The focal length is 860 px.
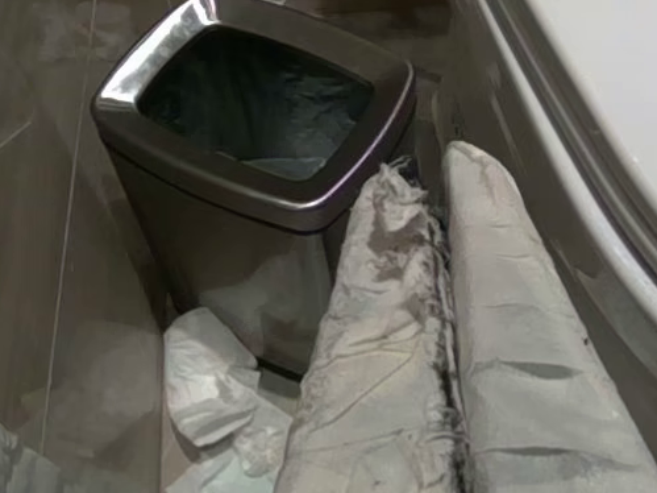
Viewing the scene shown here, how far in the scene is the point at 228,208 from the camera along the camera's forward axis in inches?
24.00

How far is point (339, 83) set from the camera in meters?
0.691

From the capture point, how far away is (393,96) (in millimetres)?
636

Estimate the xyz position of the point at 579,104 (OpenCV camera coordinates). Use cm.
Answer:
(12.5, -7.0, 42.5)

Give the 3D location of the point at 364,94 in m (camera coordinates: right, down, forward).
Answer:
(0.027, -0.120, 0.676)

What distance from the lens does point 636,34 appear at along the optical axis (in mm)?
437

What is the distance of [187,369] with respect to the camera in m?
0.822

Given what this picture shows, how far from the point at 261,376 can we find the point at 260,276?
0.197 metres

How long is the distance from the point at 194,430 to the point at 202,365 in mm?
64

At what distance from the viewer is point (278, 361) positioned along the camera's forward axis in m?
0.821

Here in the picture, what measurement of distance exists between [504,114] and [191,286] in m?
0.378

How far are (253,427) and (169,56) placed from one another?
1.099 ft

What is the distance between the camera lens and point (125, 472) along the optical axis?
0.694m

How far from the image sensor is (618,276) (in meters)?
0.408

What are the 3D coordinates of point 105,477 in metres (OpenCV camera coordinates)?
(-0.164, 0.170, 0.640)

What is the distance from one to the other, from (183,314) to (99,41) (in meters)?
0.269

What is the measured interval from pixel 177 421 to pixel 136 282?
0.132m

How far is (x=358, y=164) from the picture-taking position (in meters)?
0.612
